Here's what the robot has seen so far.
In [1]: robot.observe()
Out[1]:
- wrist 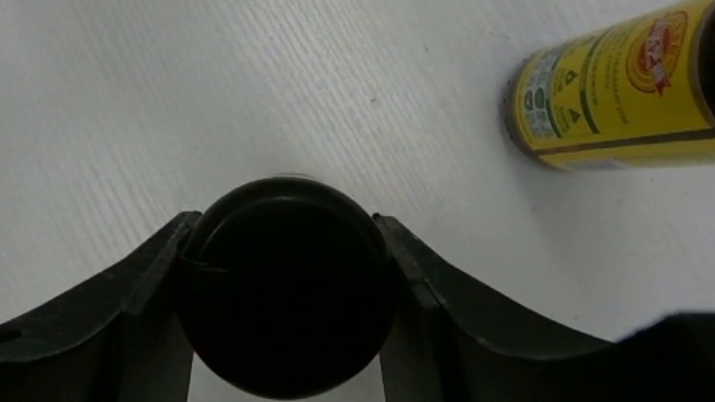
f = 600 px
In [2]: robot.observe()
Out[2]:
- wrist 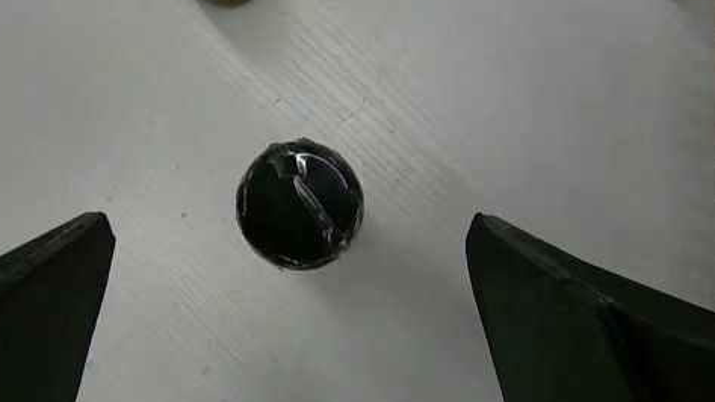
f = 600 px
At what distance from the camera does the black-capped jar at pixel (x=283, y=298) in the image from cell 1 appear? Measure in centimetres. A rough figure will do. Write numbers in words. eleven centimetres
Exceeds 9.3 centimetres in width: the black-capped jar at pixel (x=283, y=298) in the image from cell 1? no
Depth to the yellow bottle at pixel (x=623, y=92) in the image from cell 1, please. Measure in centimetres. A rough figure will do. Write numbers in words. fourteen centimetres
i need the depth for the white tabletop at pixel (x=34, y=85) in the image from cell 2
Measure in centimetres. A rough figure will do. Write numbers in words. thirty-one centimetres
